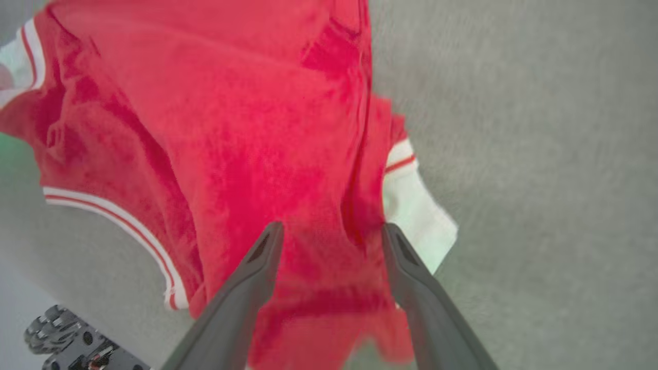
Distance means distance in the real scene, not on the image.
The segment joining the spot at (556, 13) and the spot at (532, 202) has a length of 12 centimetres.
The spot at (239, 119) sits 18 centimetres from the camera.
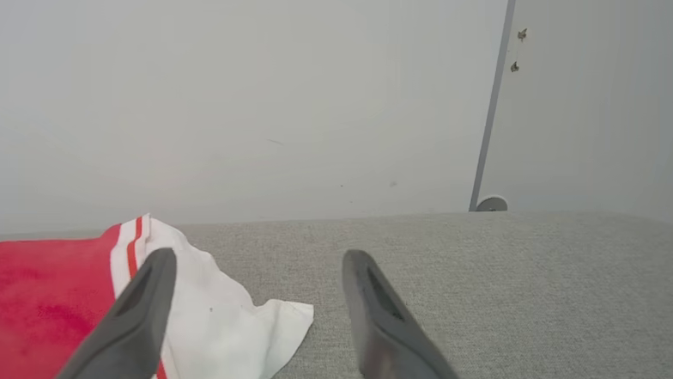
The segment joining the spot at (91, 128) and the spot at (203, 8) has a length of 19 centimetres.
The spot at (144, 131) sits 46 centimetres from the camera.
